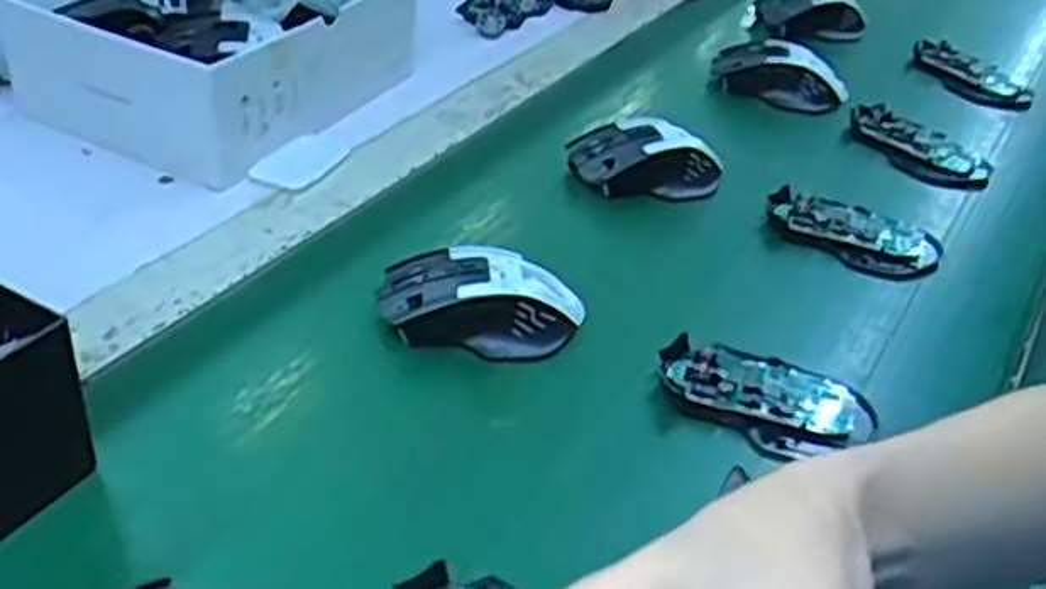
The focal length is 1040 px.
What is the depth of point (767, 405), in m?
0.551
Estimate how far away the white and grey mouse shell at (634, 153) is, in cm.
74.6
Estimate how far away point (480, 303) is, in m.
0.574
